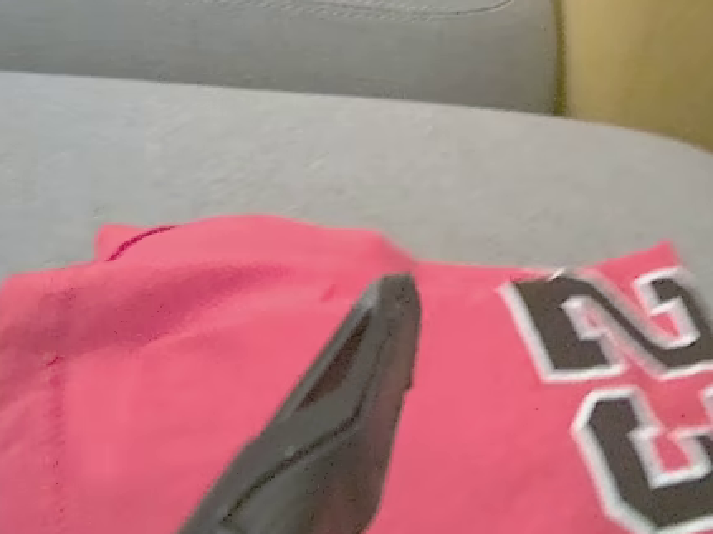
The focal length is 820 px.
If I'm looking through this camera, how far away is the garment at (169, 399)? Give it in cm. approx. 22.7 cm
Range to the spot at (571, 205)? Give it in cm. approx. 35.0 cm
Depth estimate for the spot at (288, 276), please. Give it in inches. approx. 9.8 in
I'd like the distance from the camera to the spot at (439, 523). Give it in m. approx. 0.205 m
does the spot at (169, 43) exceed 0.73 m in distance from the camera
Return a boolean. false
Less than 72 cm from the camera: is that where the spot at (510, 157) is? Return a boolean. true
